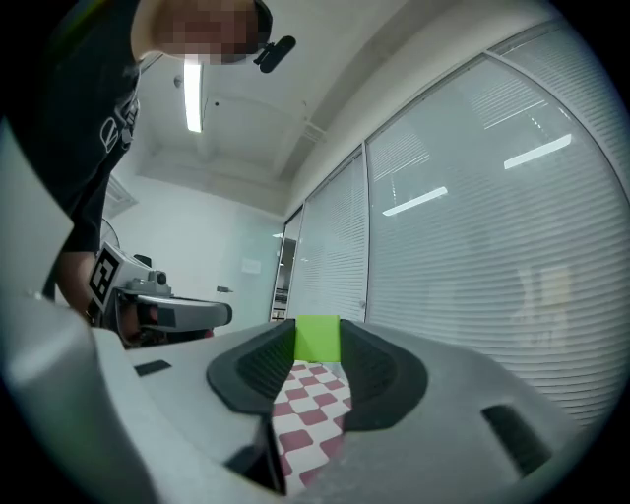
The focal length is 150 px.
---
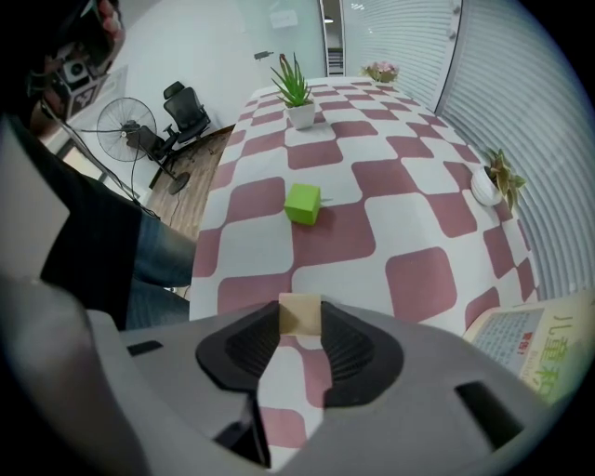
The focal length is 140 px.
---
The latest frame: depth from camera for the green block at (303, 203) 0.13 m
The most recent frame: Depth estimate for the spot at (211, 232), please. 0.18 m
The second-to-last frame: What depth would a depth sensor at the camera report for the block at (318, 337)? 0.10 m
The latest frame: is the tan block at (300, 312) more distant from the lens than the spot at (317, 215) no
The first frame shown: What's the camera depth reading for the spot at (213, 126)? 1.93 m
